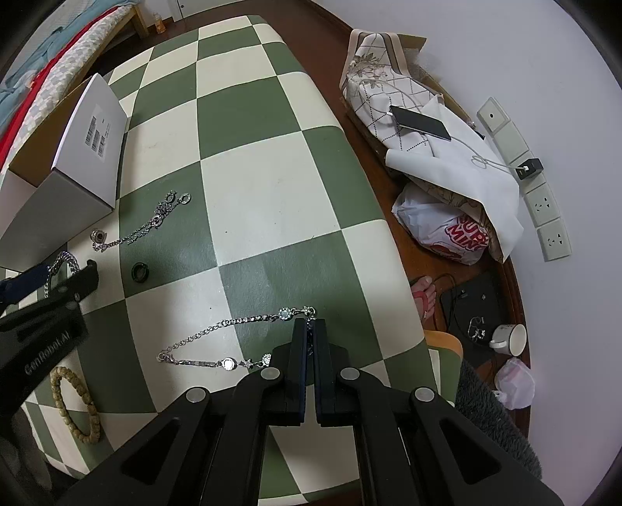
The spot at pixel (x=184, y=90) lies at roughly 15.8 centimeters from the camera.
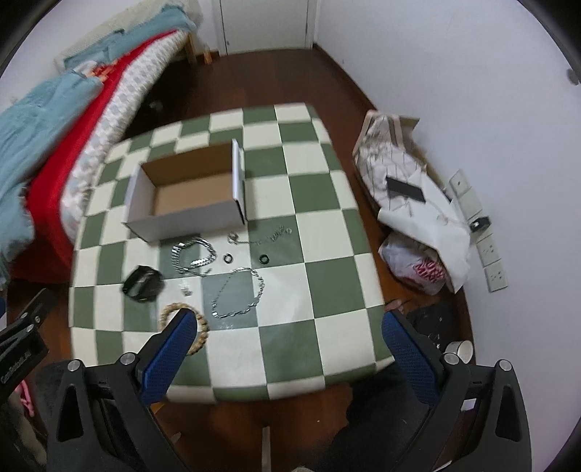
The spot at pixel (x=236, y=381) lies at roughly 24.5 centimeters from the camera.
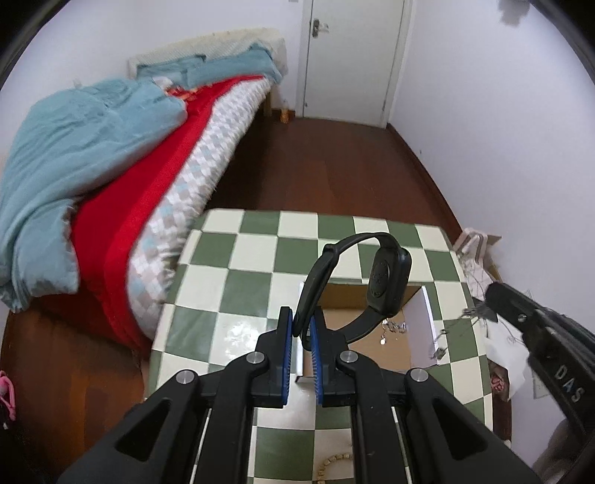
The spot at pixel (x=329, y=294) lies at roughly 30.1 centimeters from the camera.
